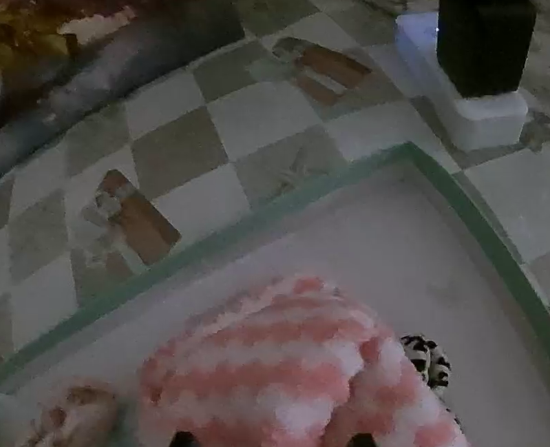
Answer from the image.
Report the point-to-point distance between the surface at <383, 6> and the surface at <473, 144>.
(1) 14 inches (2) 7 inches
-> (2) 7 inches
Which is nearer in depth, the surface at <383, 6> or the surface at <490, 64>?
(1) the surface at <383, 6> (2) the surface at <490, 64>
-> (2) the surface at <490, 64>
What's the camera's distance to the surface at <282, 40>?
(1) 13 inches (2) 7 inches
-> (1) 13 inches
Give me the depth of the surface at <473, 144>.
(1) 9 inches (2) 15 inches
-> (1) 9 inches
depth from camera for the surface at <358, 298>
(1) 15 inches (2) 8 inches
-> (2) 8 inches
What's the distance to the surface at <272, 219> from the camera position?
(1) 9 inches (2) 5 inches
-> (1) 9 inches
